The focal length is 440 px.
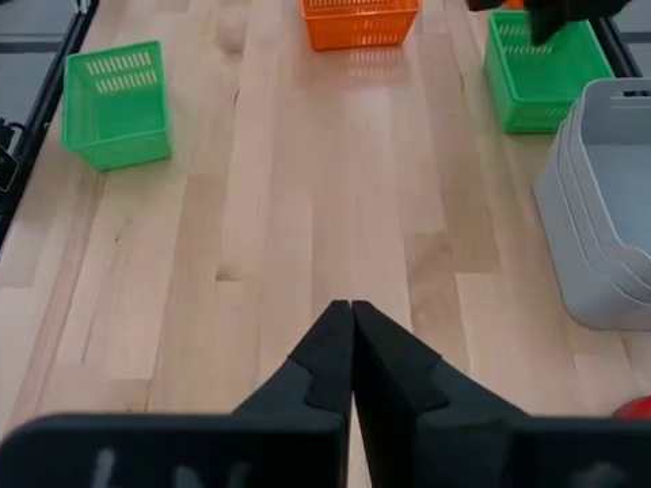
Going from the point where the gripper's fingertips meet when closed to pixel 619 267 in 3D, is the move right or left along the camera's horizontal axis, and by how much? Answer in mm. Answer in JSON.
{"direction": "right", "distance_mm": 224}

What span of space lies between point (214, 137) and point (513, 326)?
0.386 meters

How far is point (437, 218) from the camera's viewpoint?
477mm

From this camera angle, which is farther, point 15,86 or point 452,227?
point 15,86

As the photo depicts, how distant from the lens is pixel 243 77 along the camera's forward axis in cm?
57.5

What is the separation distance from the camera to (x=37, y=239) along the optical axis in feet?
1.471

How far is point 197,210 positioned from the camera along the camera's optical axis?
0.471 m

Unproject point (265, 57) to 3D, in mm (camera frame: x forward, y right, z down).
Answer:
(596, -83, -256)

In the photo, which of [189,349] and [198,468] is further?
[189,349]

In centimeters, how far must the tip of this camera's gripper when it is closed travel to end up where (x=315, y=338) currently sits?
2.9

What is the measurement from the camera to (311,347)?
77mm

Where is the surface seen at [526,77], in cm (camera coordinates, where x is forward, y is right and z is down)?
(58.7, 26.5, -21.9)

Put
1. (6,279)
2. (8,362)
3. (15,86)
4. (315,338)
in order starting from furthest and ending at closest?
(15,86) > (6,279) > (8,362) > (315,338)

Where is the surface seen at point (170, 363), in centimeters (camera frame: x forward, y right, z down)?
(39.0, -14.1, 10.9)

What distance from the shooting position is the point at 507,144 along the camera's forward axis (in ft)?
1.748

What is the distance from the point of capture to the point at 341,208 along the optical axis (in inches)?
18.85

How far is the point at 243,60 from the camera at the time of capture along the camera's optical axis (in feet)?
1.941

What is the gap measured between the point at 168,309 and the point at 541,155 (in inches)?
17.79

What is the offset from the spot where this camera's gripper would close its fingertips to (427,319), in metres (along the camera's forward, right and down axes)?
(0.311, 0.092, 0.053)

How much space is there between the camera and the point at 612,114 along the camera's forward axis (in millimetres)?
430

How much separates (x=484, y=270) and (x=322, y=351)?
407 millimetres

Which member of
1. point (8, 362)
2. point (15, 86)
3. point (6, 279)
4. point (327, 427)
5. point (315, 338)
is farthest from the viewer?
point (15, 86)

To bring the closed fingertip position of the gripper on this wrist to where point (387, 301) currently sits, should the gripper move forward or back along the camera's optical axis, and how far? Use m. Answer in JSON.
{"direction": "forward", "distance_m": 0.319}

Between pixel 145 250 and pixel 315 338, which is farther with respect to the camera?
pixel 145 250

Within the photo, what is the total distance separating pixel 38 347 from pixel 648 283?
1.681ft

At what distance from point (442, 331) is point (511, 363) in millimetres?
66

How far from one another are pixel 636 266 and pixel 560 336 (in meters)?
0.108
